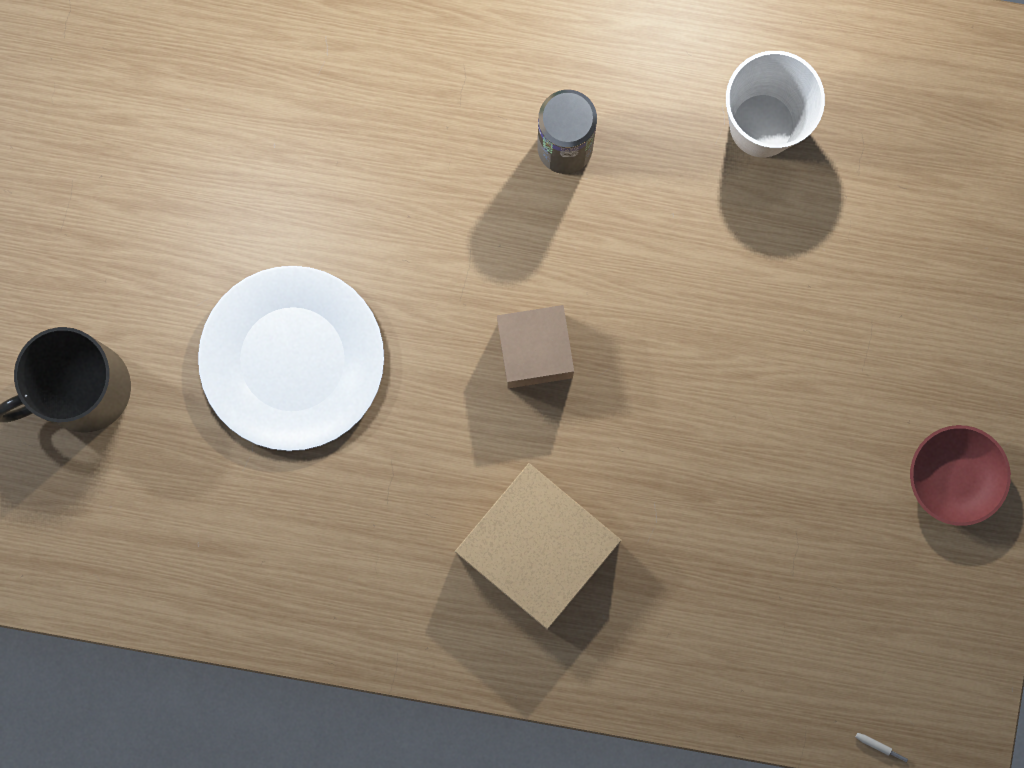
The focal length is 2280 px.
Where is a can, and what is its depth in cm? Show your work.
Pixel: (566, 131)
Opposite edges: (538, 130), (594, 132)
Apparent size = sqrt((594 - 538)^2 + (132 - 130)^2) = 56 px
True size ≈ 5.0 cm
Distance = focal length * true size / apparent size = 2280 * 5.0 / 56 = 203.6 cm
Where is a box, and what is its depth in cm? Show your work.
Pixel: (538, 546)
Opposite edges: (491, 507), (584, 584)
Apparent size = sqrt((584 - 491)^2 + (584 - 507)^2) = 121 px
True size ≈ 11.1 cm
Distance = focal length * true size / apparent size = 2280 * 11.1 / 121 = 209.2 cm
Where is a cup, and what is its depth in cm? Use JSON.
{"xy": [773, 102], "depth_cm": 218.6}
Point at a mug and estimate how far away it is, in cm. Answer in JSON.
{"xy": [68, 381], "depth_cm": 216.2}
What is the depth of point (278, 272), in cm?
216.0
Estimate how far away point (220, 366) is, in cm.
215.6
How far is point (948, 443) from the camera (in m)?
2.15
